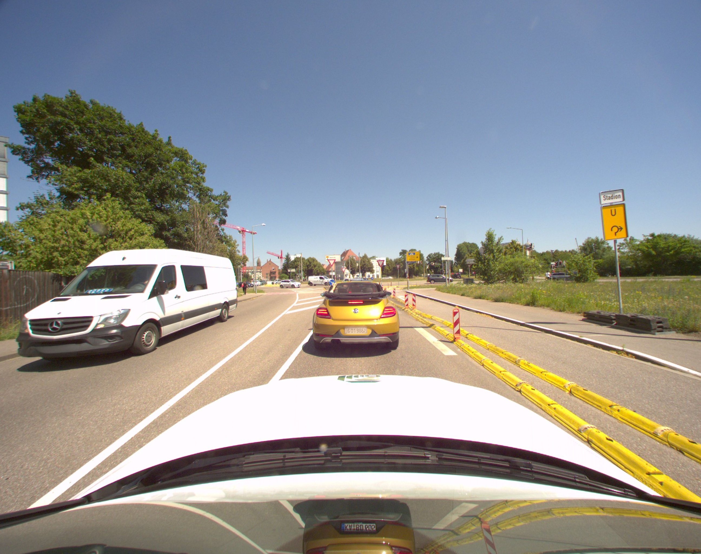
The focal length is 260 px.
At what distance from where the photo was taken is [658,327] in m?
6.05

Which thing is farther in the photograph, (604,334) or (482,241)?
(482,241)

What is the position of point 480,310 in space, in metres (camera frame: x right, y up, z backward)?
(5.14, -1.42, -10.77)

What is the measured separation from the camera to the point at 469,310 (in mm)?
11611

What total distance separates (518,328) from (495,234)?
22939mm

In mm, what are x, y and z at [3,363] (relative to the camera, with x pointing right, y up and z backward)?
(-7582, -1880, -5654)

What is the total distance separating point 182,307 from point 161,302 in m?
0.93

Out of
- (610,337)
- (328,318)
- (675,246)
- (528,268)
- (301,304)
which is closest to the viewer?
(328,318)

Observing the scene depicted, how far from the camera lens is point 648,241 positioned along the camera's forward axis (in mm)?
48179

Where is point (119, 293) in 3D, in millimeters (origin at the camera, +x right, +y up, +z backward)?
(-5618, -415, -6233)

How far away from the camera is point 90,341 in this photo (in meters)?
5.44

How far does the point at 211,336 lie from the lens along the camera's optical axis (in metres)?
7.50

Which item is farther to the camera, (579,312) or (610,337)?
(579,312)

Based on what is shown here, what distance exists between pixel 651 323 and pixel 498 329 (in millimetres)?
3122

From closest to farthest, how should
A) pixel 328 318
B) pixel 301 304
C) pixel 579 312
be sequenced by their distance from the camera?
pixel 328 318, pixel 579 312, pixel 301 304

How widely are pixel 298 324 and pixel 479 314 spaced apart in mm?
7011

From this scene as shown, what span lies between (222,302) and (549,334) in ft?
34.6

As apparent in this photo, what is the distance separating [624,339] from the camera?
18.3ft

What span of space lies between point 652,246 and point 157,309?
229 ft

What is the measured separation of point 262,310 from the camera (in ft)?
44.9

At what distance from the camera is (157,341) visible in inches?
249

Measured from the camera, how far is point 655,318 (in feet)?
19.7

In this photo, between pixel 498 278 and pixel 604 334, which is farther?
pixel 498 278
